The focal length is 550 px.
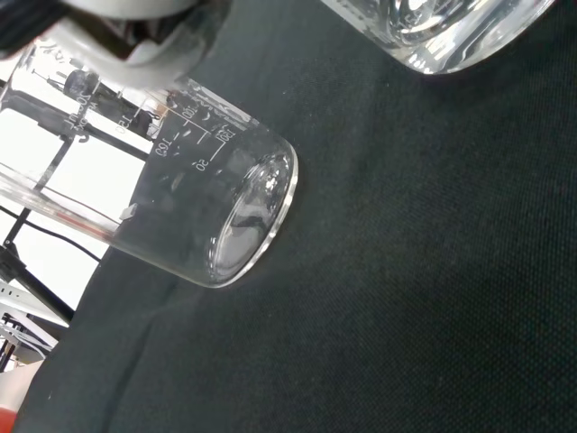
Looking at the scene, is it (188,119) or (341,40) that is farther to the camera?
(341,40)

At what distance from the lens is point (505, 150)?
109mm

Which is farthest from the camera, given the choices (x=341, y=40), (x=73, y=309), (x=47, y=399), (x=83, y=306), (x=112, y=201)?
(x=73, y=309)

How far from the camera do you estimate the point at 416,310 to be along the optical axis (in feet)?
0.35

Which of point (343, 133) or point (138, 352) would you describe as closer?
point (343, 133)

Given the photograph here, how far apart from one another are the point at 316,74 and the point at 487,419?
174mm

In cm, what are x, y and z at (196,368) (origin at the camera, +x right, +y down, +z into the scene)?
(-3.1, 5.0, 18.3)

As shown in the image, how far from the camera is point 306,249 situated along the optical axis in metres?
0.16

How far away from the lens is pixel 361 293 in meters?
0.13

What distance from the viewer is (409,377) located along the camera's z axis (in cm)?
10.0

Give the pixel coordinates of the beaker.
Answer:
(194, 205)

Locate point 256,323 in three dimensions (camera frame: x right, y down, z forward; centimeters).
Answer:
(-1.0, 3.1, 16.2)

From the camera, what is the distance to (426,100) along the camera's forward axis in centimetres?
14.4

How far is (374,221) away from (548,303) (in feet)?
0.18

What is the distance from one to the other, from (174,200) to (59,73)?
5.0cm

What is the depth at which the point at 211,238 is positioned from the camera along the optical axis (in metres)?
0.18

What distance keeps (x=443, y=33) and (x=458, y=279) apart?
60 millimetres

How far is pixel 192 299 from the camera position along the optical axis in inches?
8.67
